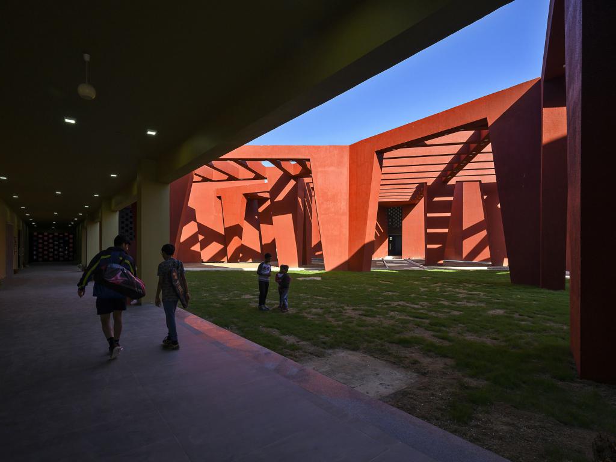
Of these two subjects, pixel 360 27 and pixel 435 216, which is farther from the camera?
pixel 435 216

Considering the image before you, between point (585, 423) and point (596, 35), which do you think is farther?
point (596, 35)

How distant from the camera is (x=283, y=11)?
3.57 metres

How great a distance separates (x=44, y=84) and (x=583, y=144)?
23.5 feet

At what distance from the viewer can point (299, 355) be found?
15.2 ft

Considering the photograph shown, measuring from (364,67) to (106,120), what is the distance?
520 cm

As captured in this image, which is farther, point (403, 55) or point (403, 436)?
point (403, 55)

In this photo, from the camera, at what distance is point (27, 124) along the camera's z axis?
6.52 meters

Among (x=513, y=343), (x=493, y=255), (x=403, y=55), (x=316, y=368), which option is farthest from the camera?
(x=493, y=255)

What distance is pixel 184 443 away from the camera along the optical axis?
8.04ft

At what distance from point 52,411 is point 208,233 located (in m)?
29.5

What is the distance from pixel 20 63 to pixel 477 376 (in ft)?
22.4

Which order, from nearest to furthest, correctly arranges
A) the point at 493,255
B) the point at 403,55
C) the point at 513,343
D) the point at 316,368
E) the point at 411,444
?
the point at 411,444 < the point at 403,55 < the point at 316,368 < the point at 513,343 < the point at 493,255

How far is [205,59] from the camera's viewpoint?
445 centimetres

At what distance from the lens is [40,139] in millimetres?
7398

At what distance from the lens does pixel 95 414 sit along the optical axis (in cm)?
292

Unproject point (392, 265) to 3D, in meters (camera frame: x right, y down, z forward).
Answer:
(6.28, 2.57, 24.93)

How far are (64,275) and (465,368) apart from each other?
21.5m

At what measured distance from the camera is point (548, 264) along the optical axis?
11433mm

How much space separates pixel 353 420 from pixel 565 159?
11.8 m

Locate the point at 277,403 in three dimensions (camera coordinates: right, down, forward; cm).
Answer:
(-27, 156, 305)

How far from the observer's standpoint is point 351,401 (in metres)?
3.14

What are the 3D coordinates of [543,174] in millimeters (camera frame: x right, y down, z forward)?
(7824, -1866, 11096)
